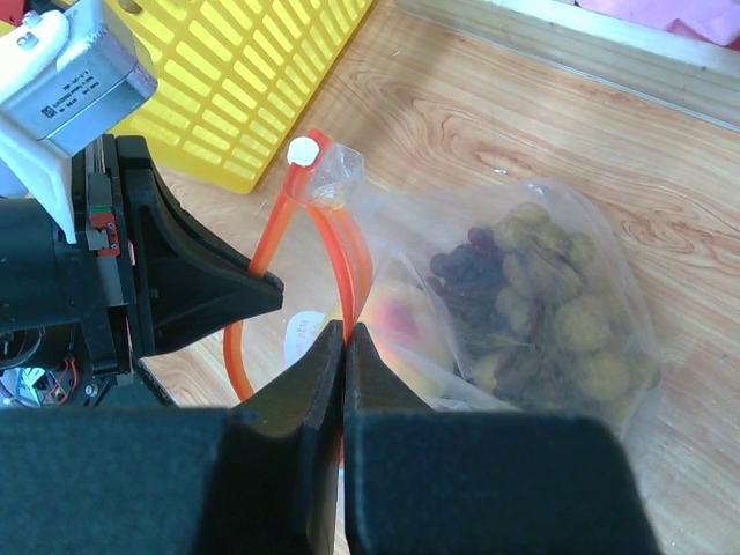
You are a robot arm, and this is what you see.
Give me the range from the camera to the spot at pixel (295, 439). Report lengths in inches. ~1.8 in
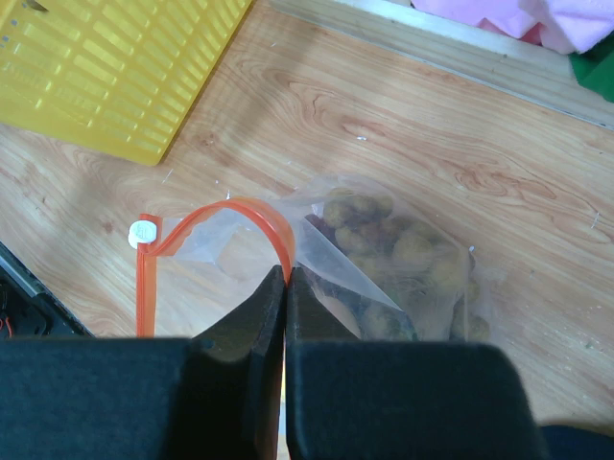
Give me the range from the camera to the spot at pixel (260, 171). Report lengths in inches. ~16.2 in
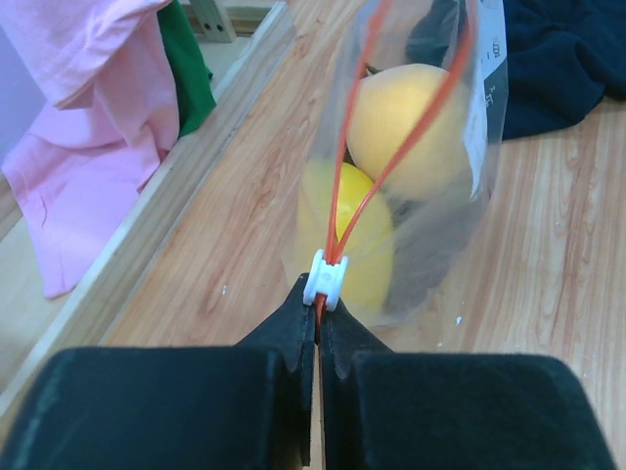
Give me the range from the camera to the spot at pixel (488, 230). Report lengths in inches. ~13.6 in
